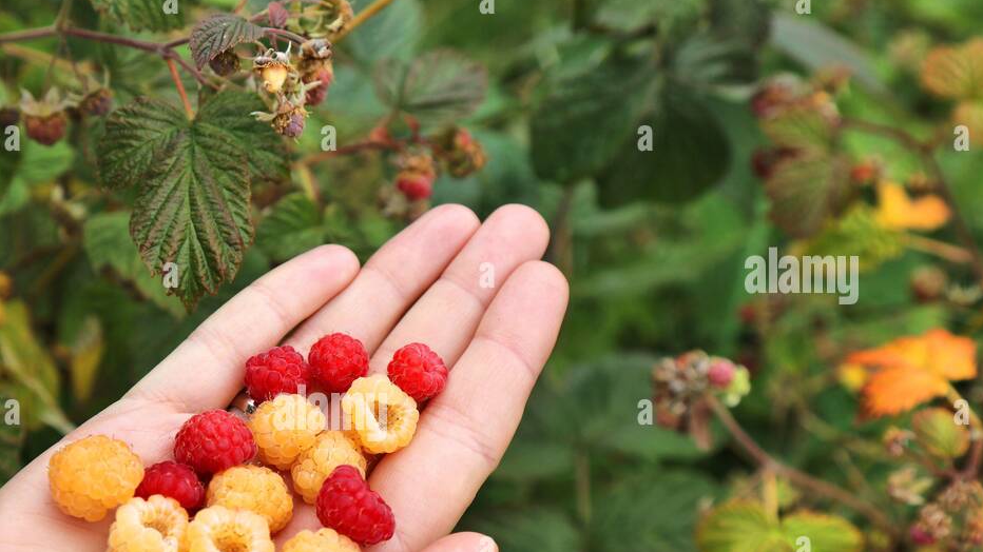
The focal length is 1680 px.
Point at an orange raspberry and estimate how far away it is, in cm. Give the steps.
Position in the image: (93, 476)
Endpoints: (50, 492), (141, 462)
Size in pixels = sqrt((141 - 50)**2 + (492 - 462)**2) = 96 px
Physical size ~ 2.2 cm
Depth = focal length * physical size / size in pixels = 1680 * 2.2 / 96 = 38.5 cm
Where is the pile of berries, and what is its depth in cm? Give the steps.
Position in the image: (252, 481)
Endpoints: (107, 541), (447, 377)
Size in pixels = sqrt((447 - 107)**2 + (541 - 377)**2) = 377 px
Physical size ~ 8.8 cm
Depth = focal length * physical size / size in pixels = 1680 * 8.8 / 377 = 39.2 cm
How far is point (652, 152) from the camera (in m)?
0.47
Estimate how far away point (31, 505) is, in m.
0.39
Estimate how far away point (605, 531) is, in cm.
48.8
